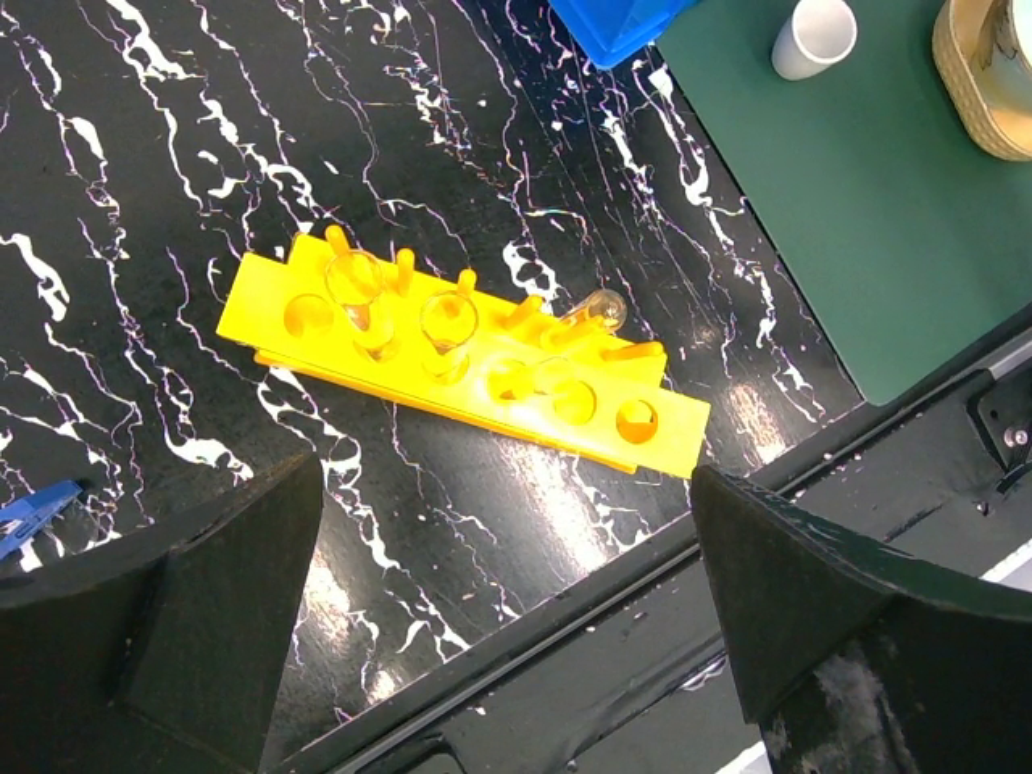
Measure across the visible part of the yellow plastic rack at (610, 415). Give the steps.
Real span ≈ 22.7 cm
Edge pixels: (236, 277), (707, 417)
Span in pixels = √((707 - 236)² + (417 - 277)²) = 491 px
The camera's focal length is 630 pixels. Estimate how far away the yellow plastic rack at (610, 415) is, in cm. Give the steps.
Depth = focal length · real span / span in pixels = 630 · 22.7 / 491 = 29.1 cm
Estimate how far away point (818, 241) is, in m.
0.424
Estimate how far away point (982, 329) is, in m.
0.444
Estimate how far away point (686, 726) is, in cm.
38.5
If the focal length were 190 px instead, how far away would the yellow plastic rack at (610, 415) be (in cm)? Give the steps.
Depth = focal length · real span / span in pixels = 190 · 22.7 / 491 = 8.8 cm
